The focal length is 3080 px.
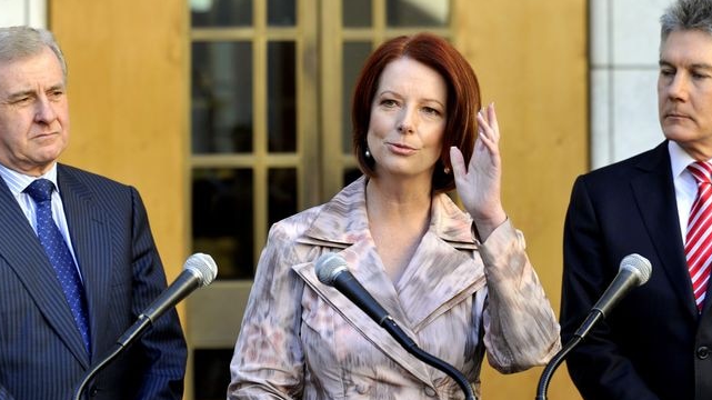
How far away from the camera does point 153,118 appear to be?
11.5 metres

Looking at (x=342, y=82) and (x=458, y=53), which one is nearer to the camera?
(x=458, y=53)

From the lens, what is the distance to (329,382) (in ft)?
22.3

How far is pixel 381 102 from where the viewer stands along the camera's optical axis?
7.05 meters

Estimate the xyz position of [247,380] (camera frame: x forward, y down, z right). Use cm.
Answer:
(682, 40, -24)

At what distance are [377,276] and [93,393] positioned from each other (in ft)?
2.41

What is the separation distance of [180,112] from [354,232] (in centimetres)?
460

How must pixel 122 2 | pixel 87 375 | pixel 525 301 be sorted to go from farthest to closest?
pixel 122 2
pixel 525 301
pixel 87 375

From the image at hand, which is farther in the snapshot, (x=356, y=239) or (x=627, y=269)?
(x=356, y=239)

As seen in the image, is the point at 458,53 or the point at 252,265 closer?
the point at 458,53

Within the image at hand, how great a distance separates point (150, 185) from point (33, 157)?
14.2ft

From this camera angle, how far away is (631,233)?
7.59 meters

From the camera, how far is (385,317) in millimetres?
5669

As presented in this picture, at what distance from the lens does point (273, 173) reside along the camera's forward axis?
38.5ft

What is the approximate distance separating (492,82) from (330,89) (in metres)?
0.62

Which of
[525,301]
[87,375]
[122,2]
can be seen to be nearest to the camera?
[87,375]

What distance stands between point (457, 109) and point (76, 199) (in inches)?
41.0

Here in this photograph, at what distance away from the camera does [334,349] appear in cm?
677

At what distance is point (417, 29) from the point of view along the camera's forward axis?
38.8 ft

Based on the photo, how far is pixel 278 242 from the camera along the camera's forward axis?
7.03 m

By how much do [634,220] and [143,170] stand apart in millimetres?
4201

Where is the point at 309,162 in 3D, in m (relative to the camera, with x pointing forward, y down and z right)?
(11.74, -0.14, -0.18)

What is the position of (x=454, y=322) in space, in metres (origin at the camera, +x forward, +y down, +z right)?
(6.86, 0.27, 0.22)
